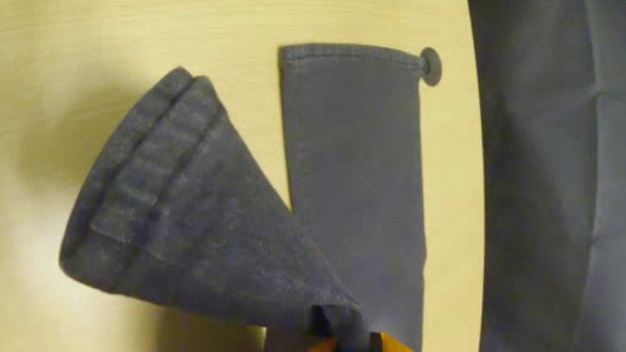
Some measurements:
Prompt: How far away does the spot at (612, 54) sit from the point where this was shot? Tell me briefly.
Response: The camera is 574 mm from the spot at (612, 54).

Prompt: How far away does the spot at (368, 298) sit from the point where this was shot? Tell me briefly.
Response: The camera is 500 mm from the spot at (368, 298).

Prompt: How far away does the spot at (182, 234) sit from the point where this was shot? Tell me briefly.
Response: The camera is 140 mm from the spot at (182, 234).

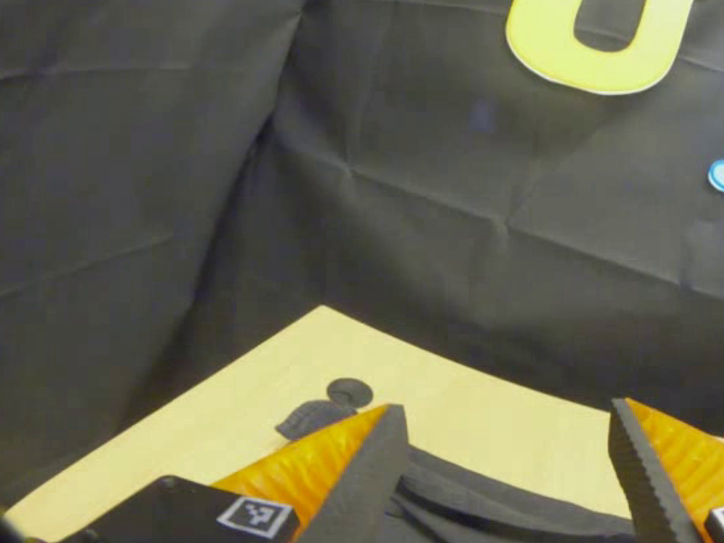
Prompt: How far away does the spot at (194, 149) sit from the point where this was shot? Tell me briefly.
Response: The camera is 892 mm from the spot at (194, 149).

Prompt: How far away does the spot at (595, 119) sit from the point where this was shot? Tell me briefly.
Response: The camera is 557 mm from the spot at (595, 119).

Prompt: How far away does the spot at (517, 461) sit from the point where this was shot? Tell me briefly.
Response: The camera is 447 mm from the spot at (517, 461).

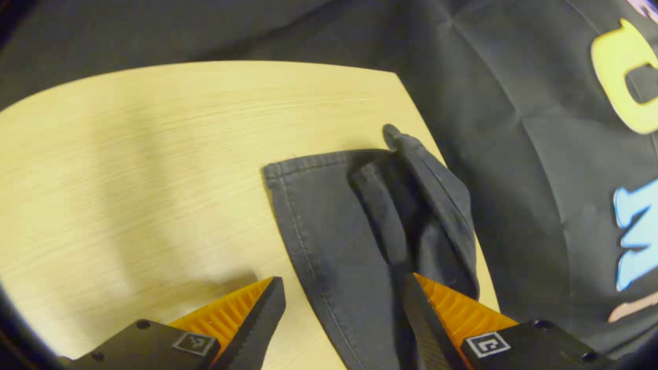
Prompt: How far away does the spot at (199, 318) sit from the point where this was shot? Tell me briefly.
Response: The camera is 88 mm from the spot at (199, 318).

Prompt: How far away does the spot at (268, 104) sit from the point where this was shot? Tell me briefly.
Response: The camera is 282 mm from the spot at (268, 104).

Prompt: How far away does the spot at (424, 306) sit from the point where this was shot? Tell me briefly.
Response: The camera is 102 mm from the spot at (424, 306).

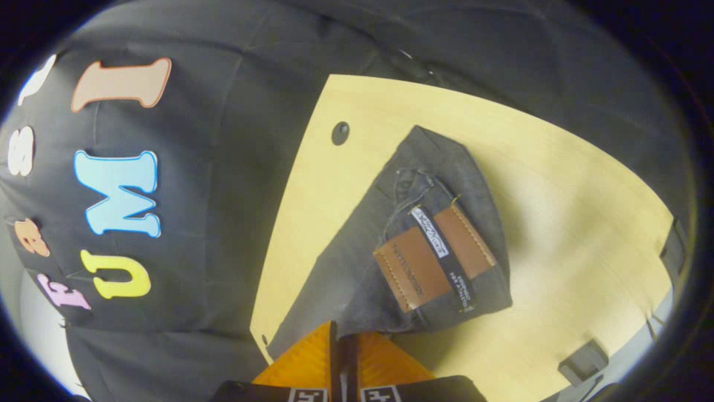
Prompt: How far away does the spot at (143, 214) sit from the point where this was shot? Tell me briefly.
Response: The camera is 507 mm from the spot at (143, 214).

Prompt: How far away does the spot at (242, 166) sit from the point where this was shot? Tell me briefly.
Response: The camera is 653 mm from the spot at (242, 166).

Prompt: How far away does the spot at (368, 203) sit from the point where this was shot? Tell me briefly.
Response: The camera is 382 mm from the spot at (368, 203).

